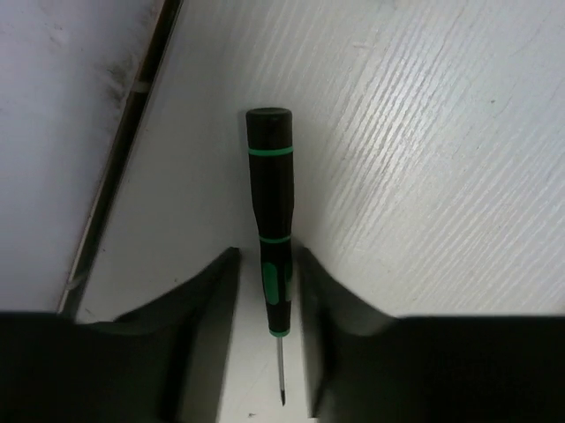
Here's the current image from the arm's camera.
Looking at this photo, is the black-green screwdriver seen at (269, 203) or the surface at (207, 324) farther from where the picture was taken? black-green screwdriver seen at (269, 203)
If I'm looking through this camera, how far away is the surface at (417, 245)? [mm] 148
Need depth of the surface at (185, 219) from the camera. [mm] 144
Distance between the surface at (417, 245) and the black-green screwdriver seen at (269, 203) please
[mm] 68
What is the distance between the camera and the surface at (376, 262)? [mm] 151
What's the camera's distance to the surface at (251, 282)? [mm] 154
